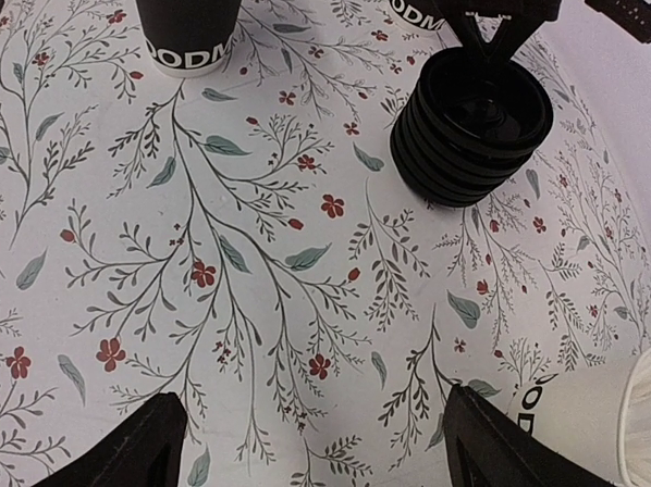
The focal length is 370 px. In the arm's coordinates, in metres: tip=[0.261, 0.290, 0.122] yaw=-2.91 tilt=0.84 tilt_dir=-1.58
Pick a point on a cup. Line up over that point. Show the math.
Cup: pixel (188, 3)
Spot straight below the gripper: (262, 386)
Offset right in the image ≈ -0.060 m
Offset up in the image ≈ 0.203 m
Image right, in the arm's axes = (cos(yaw), sin(yaw)) = (cos(-2.91), sin(-2.91)) = (-0.973, -0.230)
Image up, in the arm's axes = (-sin(yaw), cos(yaw)) = (0.230, -0.973)
Move = offset right × image right + offset up × image up = -0.060 × (-0.973, -0.230) + 0.203 × (0.230, -0.973) = (0.105, -0.184) m
Target = tip + move = (0.261, 0.290) + (0.105, -0.184) = (0.366, 0.106) m
Length of the move = √(0.105² + (-0.184)²) = 0.212 m
Lined up to begin with (within 0.02 m)? 0.212 ≥ 0.02, so no
